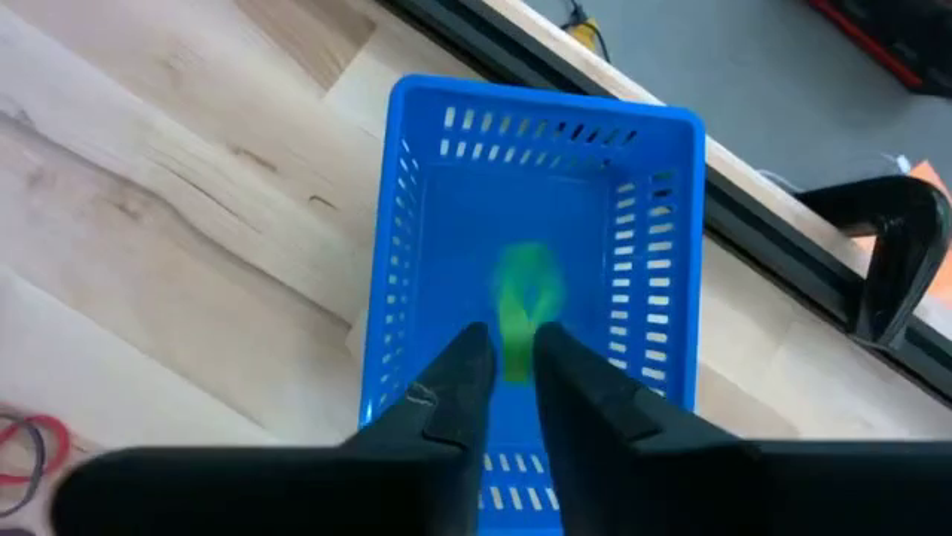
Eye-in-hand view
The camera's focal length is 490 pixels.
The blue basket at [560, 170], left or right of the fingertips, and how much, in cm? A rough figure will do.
Close to 3cm to the right.

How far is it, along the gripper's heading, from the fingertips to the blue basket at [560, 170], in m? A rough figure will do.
Approximately 0.12m.

